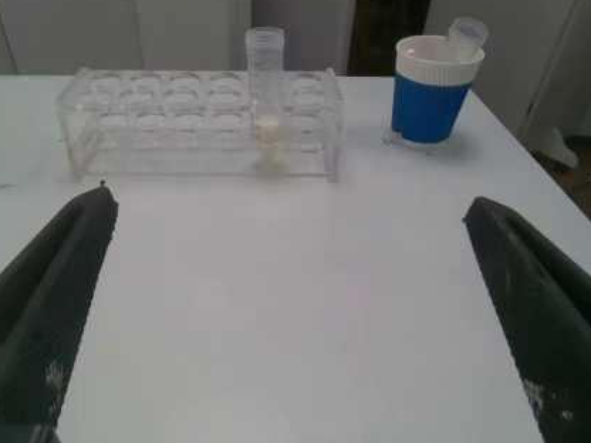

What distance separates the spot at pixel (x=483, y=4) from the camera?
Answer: approx. 1.445 metres
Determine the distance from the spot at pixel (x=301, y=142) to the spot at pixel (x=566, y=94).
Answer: approx. 1.601 metres
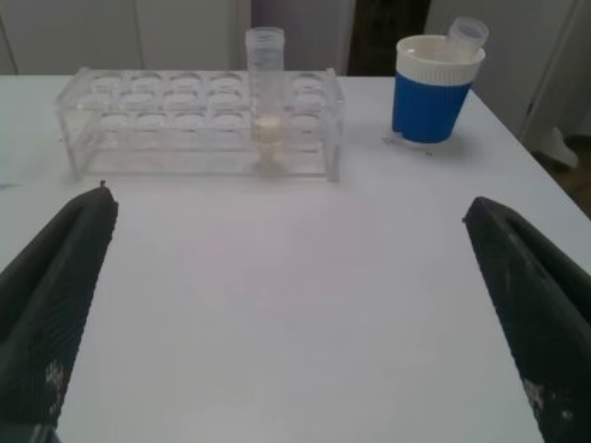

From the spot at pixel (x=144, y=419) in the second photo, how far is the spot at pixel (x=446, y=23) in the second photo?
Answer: approx. 1.547 metres
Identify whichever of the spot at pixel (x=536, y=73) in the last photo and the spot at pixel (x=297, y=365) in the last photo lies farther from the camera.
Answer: the spot at pixel (x=536, y=73) in the last photo
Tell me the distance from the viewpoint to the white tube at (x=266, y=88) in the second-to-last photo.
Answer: approx. 0.377 metres
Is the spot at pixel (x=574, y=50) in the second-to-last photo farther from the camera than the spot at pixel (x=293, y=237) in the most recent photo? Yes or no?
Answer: yes
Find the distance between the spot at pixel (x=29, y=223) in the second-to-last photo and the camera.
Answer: approx. 0.351 metres
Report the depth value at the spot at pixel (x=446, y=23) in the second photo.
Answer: approx. 1.490 metres
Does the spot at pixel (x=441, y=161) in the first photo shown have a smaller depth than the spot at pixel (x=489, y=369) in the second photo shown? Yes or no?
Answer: no
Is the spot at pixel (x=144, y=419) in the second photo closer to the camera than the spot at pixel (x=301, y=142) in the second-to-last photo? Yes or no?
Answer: yes
